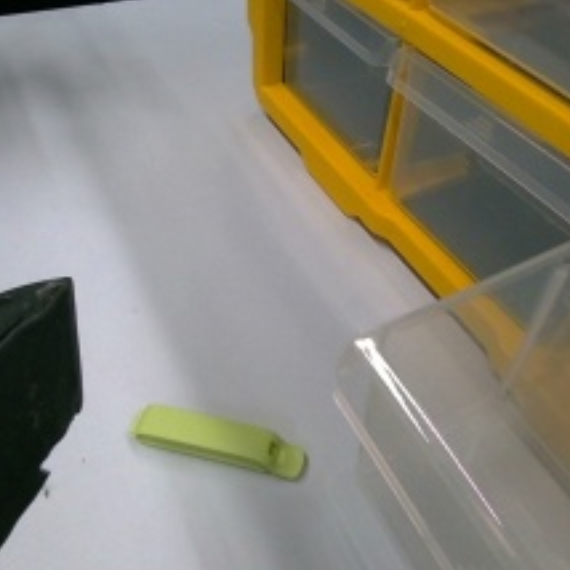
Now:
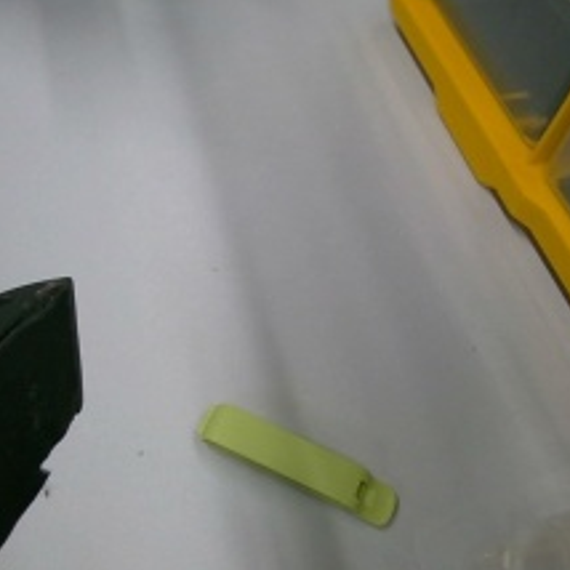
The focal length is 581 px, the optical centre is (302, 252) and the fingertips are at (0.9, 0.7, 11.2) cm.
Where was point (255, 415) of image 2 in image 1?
[178, 408]
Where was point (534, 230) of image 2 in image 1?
[390, 239]
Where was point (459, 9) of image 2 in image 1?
[310, 93]
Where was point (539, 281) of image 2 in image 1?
[403, 277]
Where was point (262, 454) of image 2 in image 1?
[186, 435]
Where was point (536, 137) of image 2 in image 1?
[377, 169]
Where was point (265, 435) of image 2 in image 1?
[187, 421]
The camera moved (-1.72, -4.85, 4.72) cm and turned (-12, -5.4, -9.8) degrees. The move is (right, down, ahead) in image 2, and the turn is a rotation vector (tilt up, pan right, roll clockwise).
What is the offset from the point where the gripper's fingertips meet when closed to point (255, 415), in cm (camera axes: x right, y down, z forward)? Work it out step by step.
Same point in image 1: (178, 408)
Lens distortion: small
With the camera's turn undone = (178, 408) rotated by (12, 5.4, 9.8) degrees = (224, 264)
Parallax in y = 264 - 415 = -151 px
Pixels from centre = 264 - 252 = 12 px
Depth = (focal length * move down - pixels from centre * move ahead) / parallax = (581 * (-4.85) - 12 * 4.72) / (-151) = (-2817.85 - 56.64) / (-151) = -2874.49 / (-151) = 19.0 cm
Right of the camera = (x - centre x) * depth / focal length = (255 - 302) * 19.0 / 581 = -1.5 cm
Down from the camera = (y - centre y) * depth / focal length = (415 - 252) * 19.0 / 581 = 5.3 cm
From the fingertips = (right, down, depth) - fingertips = (-1.5, 5.3, 19.0) - (0.9, 0.7, 11.2) = (-2.4, 4.6, 7.8) cm
Would closing now pinch that exact spot? no
